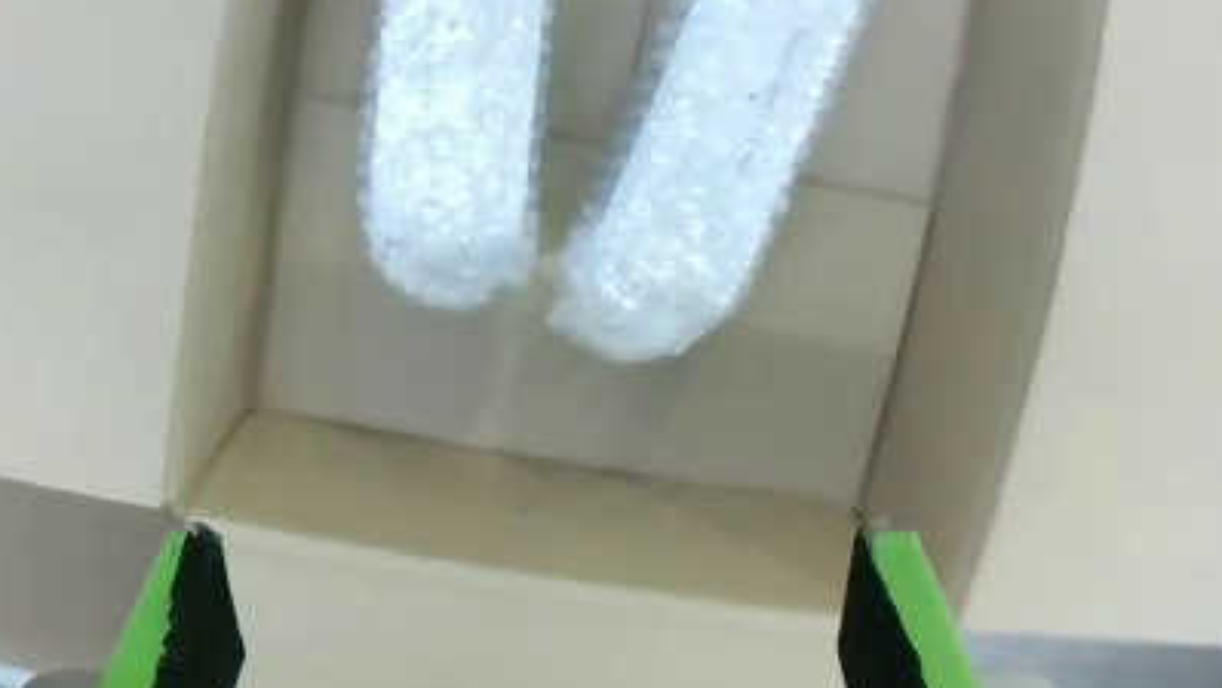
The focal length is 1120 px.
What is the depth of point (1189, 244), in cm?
29.9
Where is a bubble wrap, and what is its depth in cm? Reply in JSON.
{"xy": [658, 259], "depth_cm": 32.6}
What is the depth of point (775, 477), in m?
0.422
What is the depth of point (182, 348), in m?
0.315
